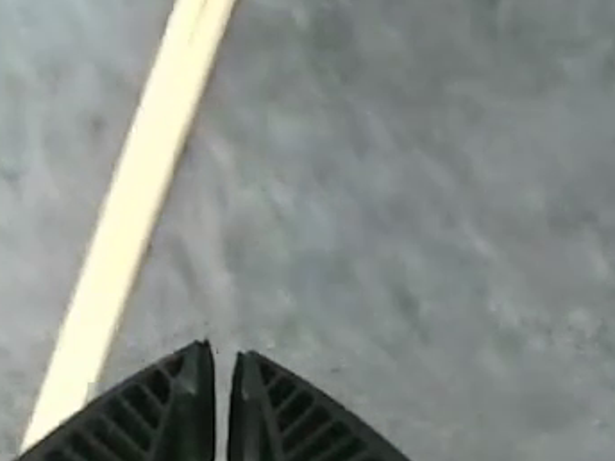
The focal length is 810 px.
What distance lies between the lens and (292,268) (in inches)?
7.17

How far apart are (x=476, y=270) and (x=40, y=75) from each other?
0.344 ft

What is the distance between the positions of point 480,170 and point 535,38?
29mm

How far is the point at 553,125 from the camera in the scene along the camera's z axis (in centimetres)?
17.4

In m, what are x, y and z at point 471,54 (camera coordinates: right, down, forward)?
(0.034, -0.037, 0.172)

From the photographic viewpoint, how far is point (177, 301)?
0.185 metres

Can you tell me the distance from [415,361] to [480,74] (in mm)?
65

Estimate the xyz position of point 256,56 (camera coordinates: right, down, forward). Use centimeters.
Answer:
(-1.1, -3.7, 17.3)

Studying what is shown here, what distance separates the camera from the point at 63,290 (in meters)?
0.185

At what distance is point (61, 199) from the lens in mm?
181

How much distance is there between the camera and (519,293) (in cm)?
18.2

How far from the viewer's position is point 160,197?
0.588 ft

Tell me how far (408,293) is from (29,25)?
0.102 m

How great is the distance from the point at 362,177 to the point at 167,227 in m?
0.045

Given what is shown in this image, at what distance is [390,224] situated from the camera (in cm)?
18.0

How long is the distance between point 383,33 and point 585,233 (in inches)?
2.39

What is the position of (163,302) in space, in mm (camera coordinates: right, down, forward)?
(-33, 17, 185)

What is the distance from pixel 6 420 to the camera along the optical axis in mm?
192
